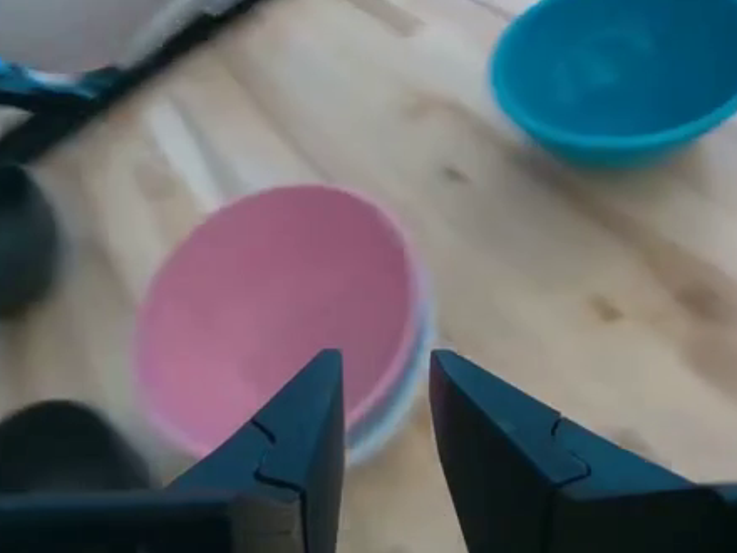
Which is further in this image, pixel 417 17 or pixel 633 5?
pixel 417 17

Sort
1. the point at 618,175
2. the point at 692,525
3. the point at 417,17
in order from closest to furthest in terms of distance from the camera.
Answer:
1. the point at 692,525
2. the point at 618,175
3. the point at 417,17

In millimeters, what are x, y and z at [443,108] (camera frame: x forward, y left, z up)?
(451, -61, 138)

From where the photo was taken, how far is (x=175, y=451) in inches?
14.09

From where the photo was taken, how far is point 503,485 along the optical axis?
7.3 cm

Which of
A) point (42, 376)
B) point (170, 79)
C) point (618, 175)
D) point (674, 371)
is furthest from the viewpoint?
point (170, 79)

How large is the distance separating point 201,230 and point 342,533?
0.607 feet

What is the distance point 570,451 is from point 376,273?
22.9 centimetres

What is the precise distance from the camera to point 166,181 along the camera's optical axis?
1.690 feet

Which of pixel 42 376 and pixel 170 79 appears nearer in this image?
pixel 42 376

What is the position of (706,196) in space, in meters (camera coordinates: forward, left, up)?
(0.341, -0.207, 0.049)

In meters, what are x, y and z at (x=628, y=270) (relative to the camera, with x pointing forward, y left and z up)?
(0.332, -0.156, 0.003)

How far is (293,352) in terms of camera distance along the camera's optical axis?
319 mm

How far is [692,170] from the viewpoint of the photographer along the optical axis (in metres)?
0.353

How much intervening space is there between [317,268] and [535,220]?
155 mm

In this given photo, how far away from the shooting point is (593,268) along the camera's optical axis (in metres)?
0.339

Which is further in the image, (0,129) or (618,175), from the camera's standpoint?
(0,129)

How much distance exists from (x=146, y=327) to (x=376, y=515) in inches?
6.32

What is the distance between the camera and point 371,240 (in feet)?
0.948

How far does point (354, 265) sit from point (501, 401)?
225 millimetres

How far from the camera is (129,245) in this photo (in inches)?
19.08

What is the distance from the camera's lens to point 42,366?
440 mm

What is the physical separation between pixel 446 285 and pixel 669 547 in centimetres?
32.2
